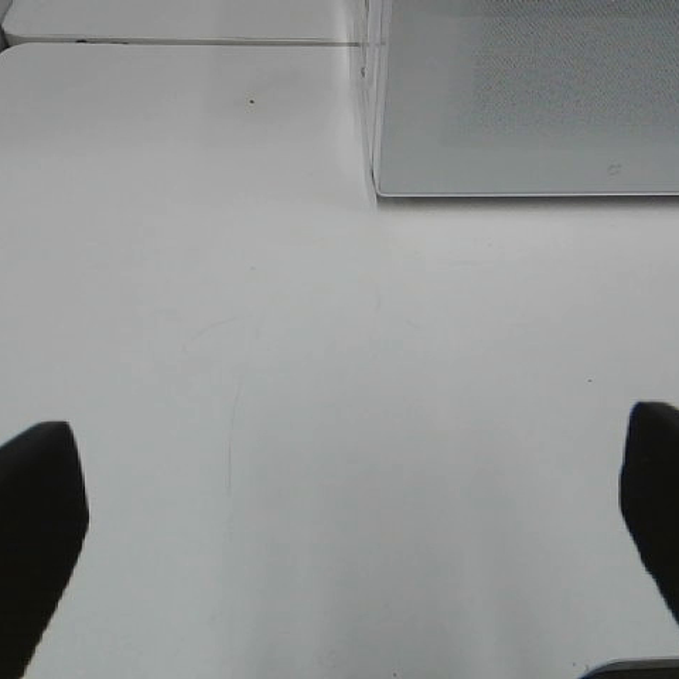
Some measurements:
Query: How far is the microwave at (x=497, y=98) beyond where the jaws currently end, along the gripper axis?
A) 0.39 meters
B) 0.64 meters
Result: A
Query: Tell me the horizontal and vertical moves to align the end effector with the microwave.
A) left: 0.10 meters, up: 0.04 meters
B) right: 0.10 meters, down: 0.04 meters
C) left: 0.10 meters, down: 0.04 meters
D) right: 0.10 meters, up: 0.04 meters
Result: D
